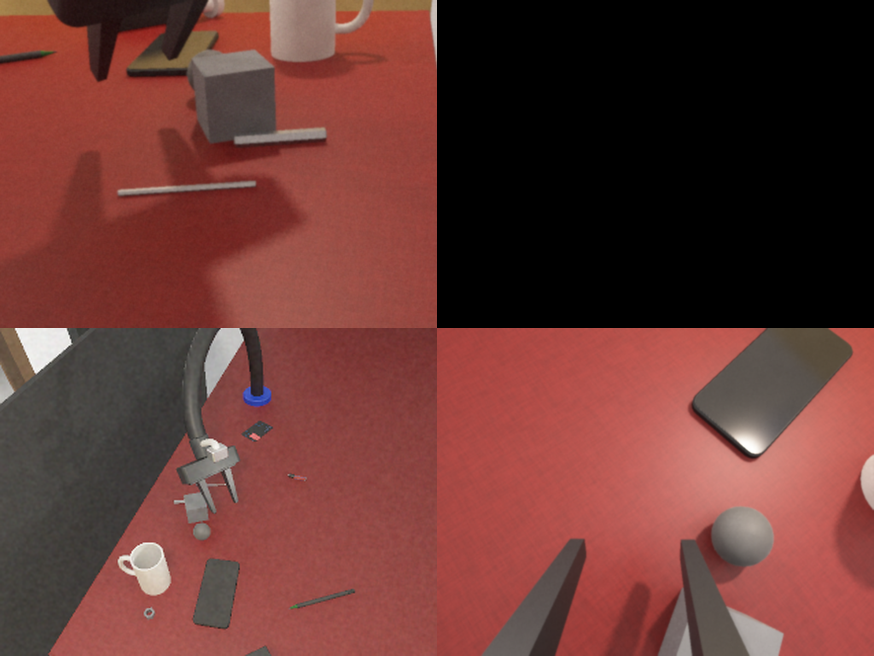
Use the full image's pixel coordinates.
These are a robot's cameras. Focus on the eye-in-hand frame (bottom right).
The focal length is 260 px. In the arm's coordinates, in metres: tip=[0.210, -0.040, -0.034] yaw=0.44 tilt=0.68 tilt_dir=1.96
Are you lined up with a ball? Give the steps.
Ball: pixel (742, 537)
Where the gripper would land, going straight down: (634, 550)
Gap right in the image ≈ 0.065 m
Gap up in the image ≈ 0.007 m
Image right, in the arm's axes = (cos(yaw), sin(yaw)) = (cos(0.44), sin(0.44)) = (0.905, 0.426)
Image up, in the arm's axes = (-sin(yaw), cos(yaw)) = (-0.426, 0.905)
Move = gap right * image right + gap up * image up = 0.065 * (0.905, 0.426) + 0.007 * (-0.426, 0.905) = (0.056, 0.034) m
New position = tip + move = (0.210, -0.040) + (0.056, 0.034) = (0.266, -0.006) m
Length of the move = sqrt(0.056^2 + 0.034^2) = 0.066 m
Lined up (within 0.02 m)? 0.066 >= 0.02, so no
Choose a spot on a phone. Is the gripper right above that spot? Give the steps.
Phone: pixel (770, 385)
Where the gripper would land, going straight down: (634, 550)
Gap right in the image ≈ 0.110 m
Gap up in the image ≈ 0.136 m
Image right, in the arm's axes = (cos(yaw), sin(yaw)) = (cos(0.44), sin(0.44)) = (0.905, 0.426)
Image up, in the arm's axes = (-sin(yaw), cos(yaw)) = (-0.426, 0.905)
Move = gap right * image right + gap up * image up = 0.110 * (0.905, 0.426) + 0.136 * (-0.426, 0.905) = (0.042, 0.170) m
New position = tip + move = (0.210, -0.040) + (0.042, 0.170) = (0.252, 0.130) m
Length of the move = sqrt(0.042^2 + 0.170^2) = 0.175 m
Lined up (within 0.02 m)? 0.175 >= 0.02, so no
